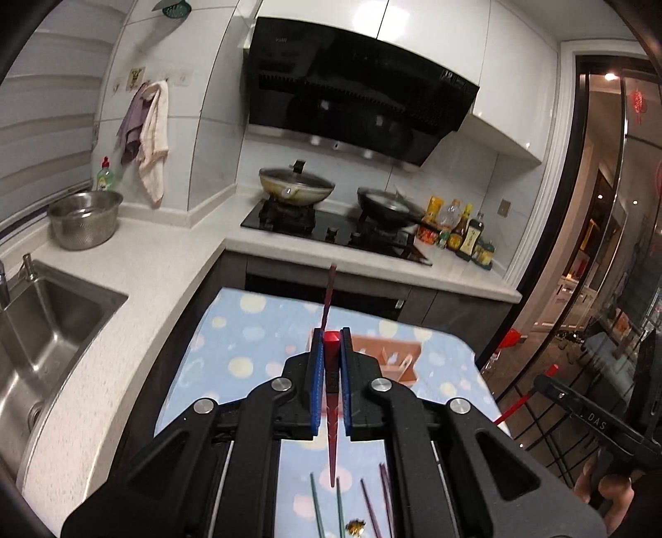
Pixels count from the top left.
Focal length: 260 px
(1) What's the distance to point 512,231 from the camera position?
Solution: Its depth is about 109 centimeters.
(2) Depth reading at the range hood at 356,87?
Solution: Somewhere near 78 centimeters.
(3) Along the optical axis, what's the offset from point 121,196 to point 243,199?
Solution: About 60 centimeters.
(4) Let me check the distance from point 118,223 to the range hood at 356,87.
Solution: About 98 centimeters, straight-line.
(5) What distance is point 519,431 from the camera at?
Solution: Depth: 111 centimeters.
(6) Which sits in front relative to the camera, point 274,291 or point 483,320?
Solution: Point 274,291 is closer to the camera.
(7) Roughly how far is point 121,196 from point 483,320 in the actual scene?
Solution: roughly 152 centimeters
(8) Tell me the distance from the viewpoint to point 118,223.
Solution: That's 62 centimeters.
